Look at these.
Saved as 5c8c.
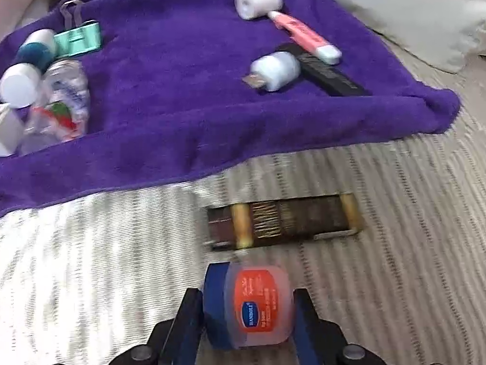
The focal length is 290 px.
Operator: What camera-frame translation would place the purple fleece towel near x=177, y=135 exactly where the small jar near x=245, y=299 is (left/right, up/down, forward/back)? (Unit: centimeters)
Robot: Right 3.1 cm / down 6.8 cm / back 1.8 cm.
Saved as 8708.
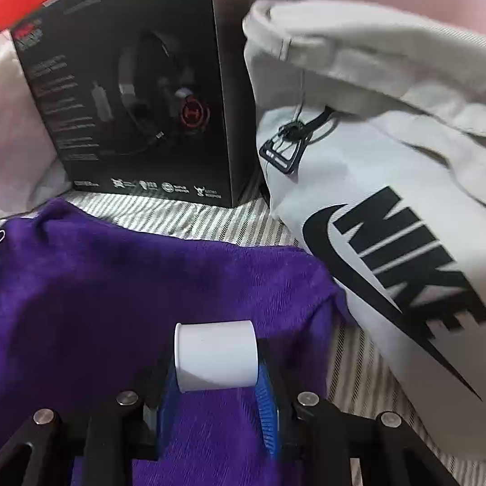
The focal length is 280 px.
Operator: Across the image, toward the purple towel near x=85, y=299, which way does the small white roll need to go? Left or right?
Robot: Left.
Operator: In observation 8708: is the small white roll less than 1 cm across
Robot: No.
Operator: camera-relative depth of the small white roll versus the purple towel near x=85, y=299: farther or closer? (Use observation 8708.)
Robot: Closer.
